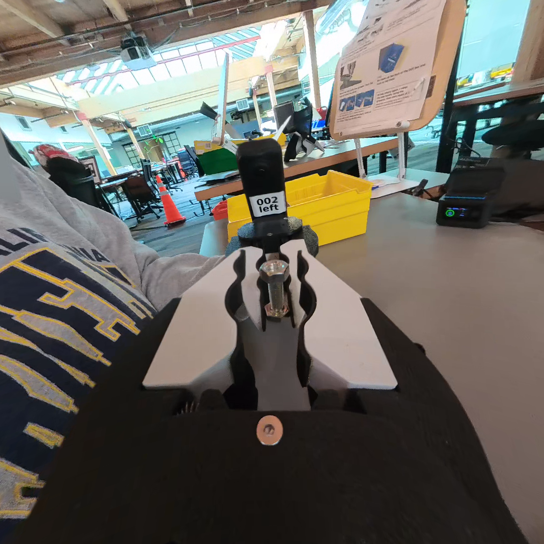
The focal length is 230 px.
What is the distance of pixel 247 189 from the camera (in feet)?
0.796

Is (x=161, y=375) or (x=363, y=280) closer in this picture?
(x=161, y=375)

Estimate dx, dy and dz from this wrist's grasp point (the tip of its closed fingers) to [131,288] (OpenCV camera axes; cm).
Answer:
(-18.0, 3.4, 14.0)

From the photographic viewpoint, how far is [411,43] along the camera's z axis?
52.3 cm

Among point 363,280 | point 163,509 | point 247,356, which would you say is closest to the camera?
point 163,509

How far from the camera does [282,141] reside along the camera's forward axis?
1905 millimetres

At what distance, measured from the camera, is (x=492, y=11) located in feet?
9.736

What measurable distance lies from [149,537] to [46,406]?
0.628 ft

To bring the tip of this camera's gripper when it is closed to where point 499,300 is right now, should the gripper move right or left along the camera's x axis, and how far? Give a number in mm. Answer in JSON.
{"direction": "right", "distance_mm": 267}

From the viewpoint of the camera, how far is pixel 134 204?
4.236 metres

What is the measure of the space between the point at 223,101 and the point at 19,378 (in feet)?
2.687

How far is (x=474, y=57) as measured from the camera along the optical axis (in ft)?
10.600

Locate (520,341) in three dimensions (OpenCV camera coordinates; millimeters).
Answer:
(242, 68, 223)

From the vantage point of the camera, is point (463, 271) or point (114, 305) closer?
point (114, 305)

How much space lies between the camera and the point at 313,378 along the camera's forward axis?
0.236ft

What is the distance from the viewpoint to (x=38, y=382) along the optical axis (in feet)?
0.533

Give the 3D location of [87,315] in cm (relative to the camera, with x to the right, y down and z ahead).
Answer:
(-17.2, 4.1, 21.3)

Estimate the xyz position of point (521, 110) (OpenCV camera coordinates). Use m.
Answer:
(1.478, -0.953, 1.351)

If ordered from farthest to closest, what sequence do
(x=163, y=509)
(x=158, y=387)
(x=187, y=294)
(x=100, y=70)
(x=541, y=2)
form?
(x=100, y=70) → (x=541, y=2) → (x=187, y=294) → (x=158, y=387) → (x=163, y=509)

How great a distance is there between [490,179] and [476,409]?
1.320 ft

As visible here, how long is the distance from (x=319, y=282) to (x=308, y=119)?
2.546 metres

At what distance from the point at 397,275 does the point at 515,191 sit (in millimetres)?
351

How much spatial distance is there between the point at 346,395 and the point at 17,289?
0.257m

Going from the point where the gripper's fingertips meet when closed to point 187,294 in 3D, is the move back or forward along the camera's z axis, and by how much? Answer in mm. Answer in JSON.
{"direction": "back", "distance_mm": 57}

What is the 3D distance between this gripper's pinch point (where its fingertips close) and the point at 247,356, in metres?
0.177

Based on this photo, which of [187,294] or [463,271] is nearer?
[187,294]

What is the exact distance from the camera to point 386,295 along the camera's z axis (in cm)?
31.8
